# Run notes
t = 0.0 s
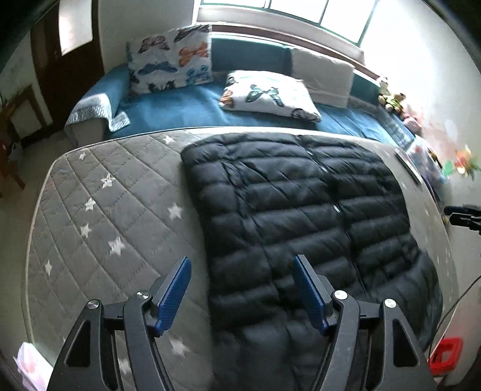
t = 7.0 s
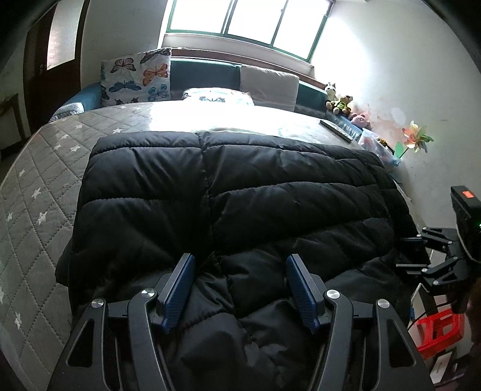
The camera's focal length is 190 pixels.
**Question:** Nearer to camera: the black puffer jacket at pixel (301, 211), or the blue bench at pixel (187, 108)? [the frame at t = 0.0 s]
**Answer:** black puffer jacket

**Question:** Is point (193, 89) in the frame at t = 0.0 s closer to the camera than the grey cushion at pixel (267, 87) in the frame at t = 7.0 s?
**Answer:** yes

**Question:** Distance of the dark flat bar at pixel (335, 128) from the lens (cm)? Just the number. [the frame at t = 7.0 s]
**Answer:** 66.9

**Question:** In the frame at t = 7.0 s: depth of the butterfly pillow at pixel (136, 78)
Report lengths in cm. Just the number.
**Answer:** 104.2

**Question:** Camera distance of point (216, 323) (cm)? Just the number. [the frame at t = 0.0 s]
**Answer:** 18.9

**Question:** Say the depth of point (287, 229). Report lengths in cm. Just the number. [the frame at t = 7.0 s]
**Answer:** 16.1

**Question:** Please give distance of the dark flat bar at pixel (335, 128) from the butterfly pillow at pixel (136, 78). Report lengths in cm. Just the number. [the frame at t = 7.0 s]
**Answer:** 147.9

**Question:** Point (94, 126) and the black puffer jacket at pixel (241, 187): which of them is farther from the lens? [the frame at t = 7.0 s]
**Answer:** point (94, 126)

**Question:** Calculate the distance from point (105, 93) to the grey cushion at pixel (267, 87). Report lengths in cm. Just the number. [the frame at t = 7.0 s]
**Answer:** 146.2

